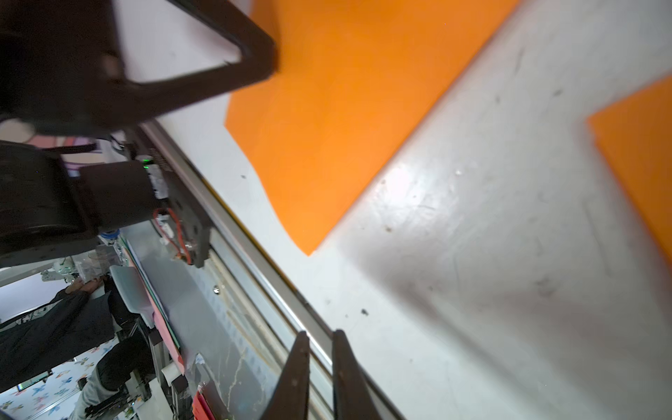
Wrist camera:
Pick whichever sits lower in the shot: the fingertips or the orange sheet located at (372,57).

The fingertips

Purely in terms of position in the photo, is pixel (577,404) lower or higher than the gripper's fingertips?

Lower

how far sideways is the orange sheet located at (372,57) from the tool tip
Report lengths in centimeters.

Right by 1.8 centimeters

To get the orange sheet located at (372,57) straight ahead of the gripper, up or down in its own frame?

Up

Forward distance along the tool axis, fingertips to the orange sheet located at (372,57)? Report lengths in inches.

1.8 inches

